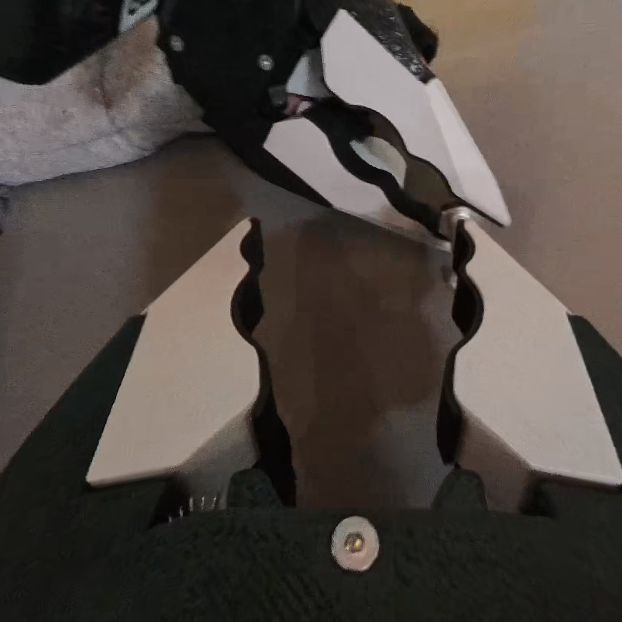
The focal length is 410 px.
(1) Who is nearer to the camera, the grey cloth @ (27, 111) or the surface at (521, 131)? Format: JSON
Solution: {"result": "surface at (521, 131)"}
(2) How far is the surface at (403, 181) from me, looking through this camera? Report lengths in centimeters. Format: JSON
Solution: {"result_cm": 19.8}
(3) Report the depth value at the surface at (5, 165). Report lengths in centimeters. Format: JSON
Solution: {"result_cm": 26.7}
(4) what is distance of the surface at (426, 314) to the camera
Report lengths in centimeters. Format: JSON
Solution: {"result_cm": 17.4}
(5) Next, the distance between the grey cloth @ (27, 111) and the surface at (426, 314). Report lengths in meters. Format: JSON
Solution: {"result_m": 0.253}
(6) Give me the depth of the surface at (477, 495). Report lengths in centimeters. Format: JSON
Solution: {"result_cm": 6.0}
